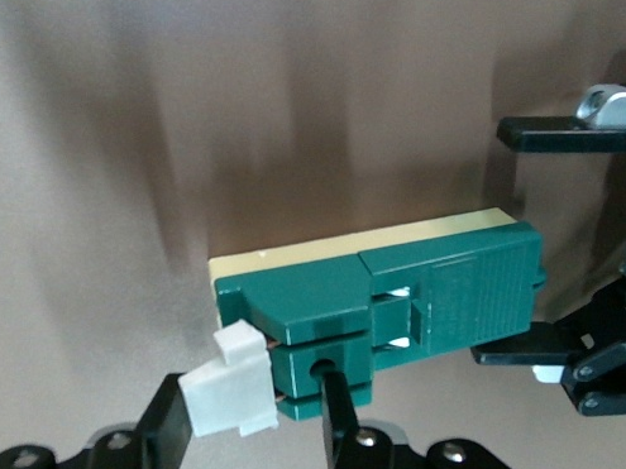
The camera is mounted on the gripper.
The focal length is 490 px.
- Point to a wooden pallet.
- Wooden pallet not found.
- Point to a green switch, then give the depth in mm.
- (410, 301), 172 mm
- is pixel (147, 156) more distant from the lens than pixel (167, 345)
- No.
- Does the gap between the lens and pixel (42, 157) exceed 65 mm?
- Yes.
